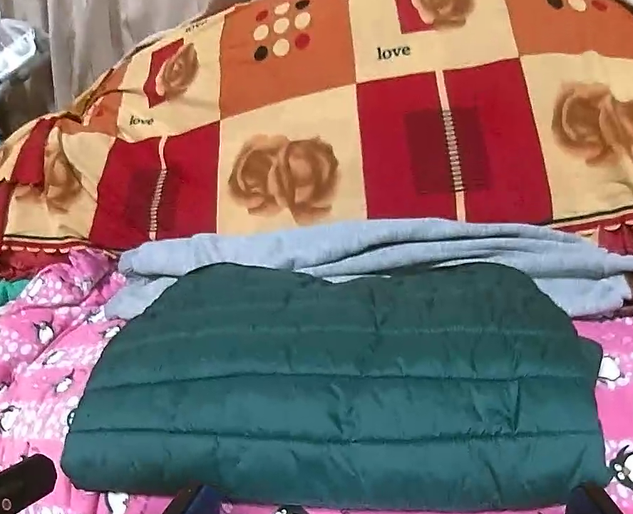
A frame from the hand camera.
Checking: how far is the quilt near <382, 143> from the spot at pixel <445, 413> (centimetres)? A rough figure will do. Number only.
50
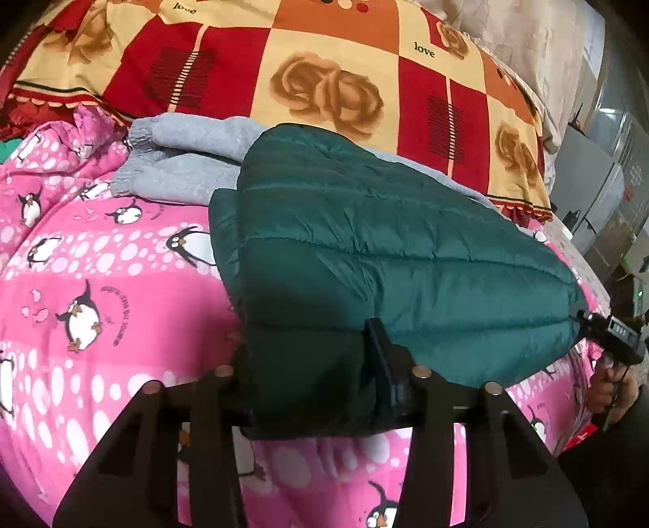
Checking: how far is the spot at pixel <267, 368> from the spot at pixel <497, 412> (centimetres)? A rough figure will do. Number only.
8
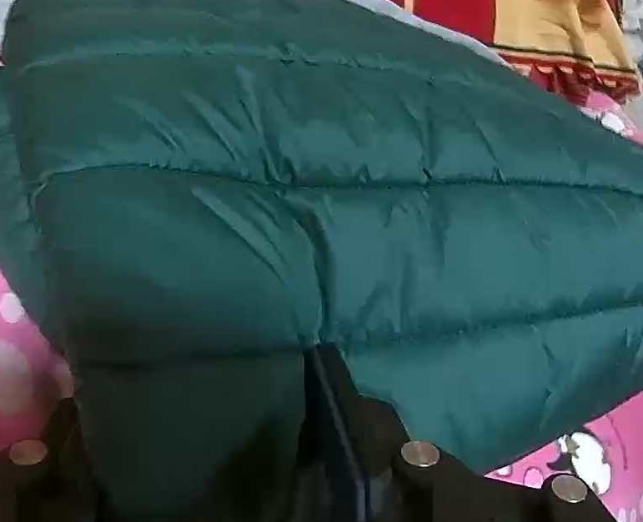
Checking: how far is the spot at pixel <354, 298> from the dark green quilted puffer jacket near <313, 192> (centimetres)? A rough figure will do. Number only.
3
